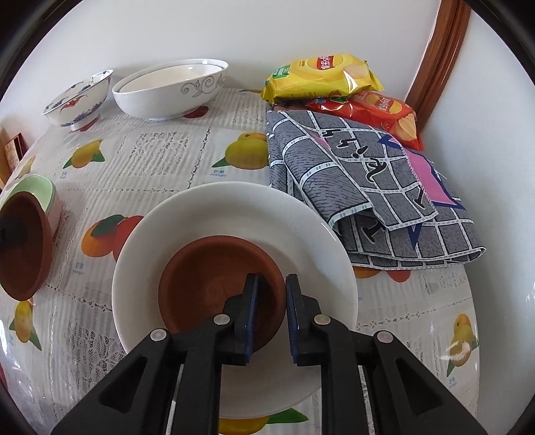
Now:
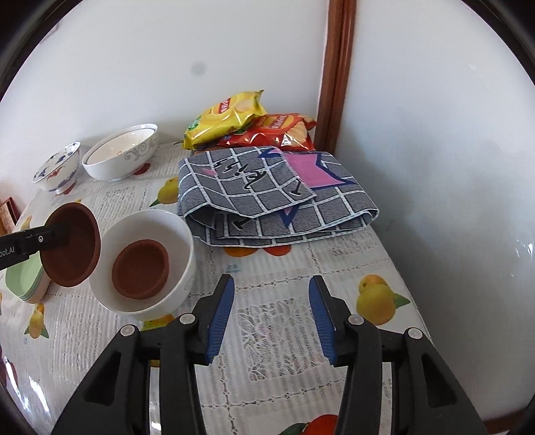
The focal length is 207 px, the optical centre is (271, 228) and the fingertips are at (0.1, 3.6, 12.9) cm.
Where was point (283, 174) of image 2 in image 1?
[403, 174]
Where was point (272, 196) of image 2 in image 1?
[399, 202]
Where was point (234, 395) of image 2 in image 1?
out of view
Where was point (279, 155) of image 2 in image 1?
[399, 148]
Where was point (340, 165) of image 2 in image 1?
[447, 181]
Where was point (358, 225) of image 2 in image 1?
[465, 259]
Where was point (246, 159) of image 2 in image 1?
[365, 139]
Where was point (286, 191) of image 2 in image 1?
[410, 198]
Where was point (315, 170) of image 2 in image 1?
[431, 179]
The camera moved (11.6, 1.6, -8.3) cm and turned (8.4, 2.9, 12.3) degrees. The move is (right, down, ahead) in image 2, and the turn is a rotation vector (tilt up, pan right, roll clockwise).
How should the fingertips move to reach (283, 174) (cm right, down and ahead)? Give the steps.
Match in image 1: (403, 174)
Lens distortion: too large to triangulate
Depth by eye ≈ 30.5 cm
Right of the camera = (x − centre x) × depth ÷ focal length = (283 − 271) × 30.5 ÷ 207 = 1.8 cm
Down from the camera = (y − centre y) × depth ÷ focal length = (174 − 228) × 30.5 ÷ 207 = -8.0 cm
From the fingertips = (right, down, depth) − fingertips = (1.8, -8.0, 30.5) − (0.1, 3.6, 12.9) = (1.7, -11.6, 17.6) cm
Between the fingers? no
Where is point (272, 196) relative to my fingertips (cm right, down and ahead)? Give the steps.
Match in image 1: (399, 202)
Lens distortion: too large to triangulate
Depth by eye ≈ 27.7 cm
Right of the camera = (x − centre x) × depth ÷ focal length = (272 − 271) × 27.7 ÷ 207 = 0.1 cm
Down from the camera = (y − centre y) × depth ÷ focal length = (196 − 228) × 27.7 ÷ 207 = -4.3 cm
From the fingertips = (right, down, depth) − fingertips = (0.1, -4.3, 27.7) − (0.1, 3.6, 12.9) = (0.0, -7.9, 14.8) cm
Between the fingers? no
